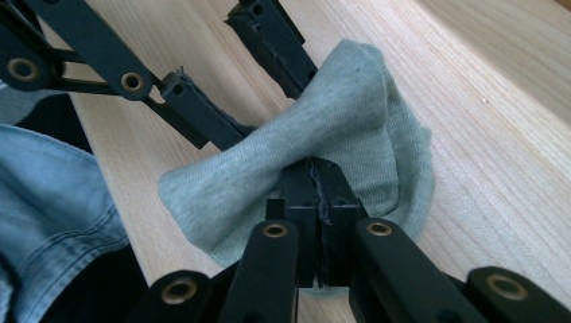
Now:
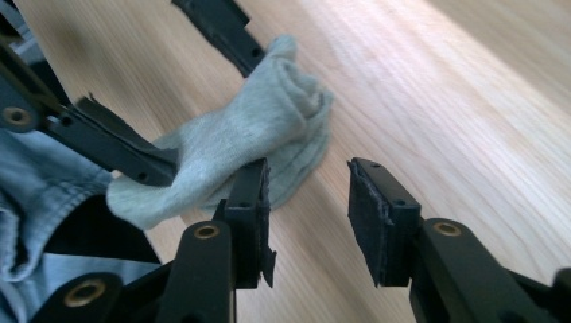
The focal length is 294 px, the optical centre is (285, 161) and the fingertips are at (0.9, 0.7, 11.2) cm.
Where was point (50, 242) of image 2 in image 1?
[45, 318]
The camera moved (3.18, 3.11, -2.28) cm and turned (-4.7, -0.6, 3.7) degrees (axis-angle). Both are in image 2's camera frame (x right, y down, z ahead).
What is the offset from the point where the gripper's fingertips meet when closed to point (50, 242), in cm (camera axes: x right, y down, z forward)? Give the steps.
Match in image 1: (45, 318)
Lens distortion: small
Without the rotation = (45, 318) rotated by (4.7, 0.6, -3.7) degrees = (69, 301)
Shift in y = 301 - 242 = 59 px
Pixels from centre = 301 - 161 = 140 px
Depth = (focal length · move down - pixels from centre · move ahead) / shift = (294 · 3.11 - 140 · (-2.28)) / 59 = (914.34 - (-319.2)) / 59 = 1233.54 / 59 = 20.9 cm
Right of the camera ≈ -16.9 cm
Down from the camera ≈ 5.9 cm
From the fingertips = (right, down, depth) - fingertips = (-16.9, 5.9, 20.9) - (0.9, 0.7, 11.2) = (-17.8, 5.2, 9.7) cm
Between the fingers? no
